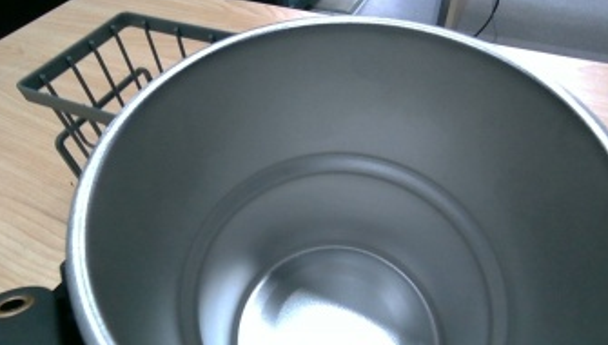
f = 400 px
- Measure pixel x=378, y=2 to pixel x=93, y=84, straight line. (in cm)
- 173.8 centimeters
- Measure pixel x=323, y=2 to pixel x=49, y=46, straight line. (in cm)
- 164.6 centimeters
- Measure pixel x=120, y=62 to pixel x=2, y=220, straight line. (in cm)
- 20.8 centimeters
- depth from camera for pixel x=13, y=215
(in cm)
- 28.6 centimeters
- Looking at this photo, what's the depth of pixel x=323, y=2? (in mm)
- 1909 millimeters
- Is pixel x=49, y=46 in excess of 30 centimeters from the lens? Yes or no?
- yes
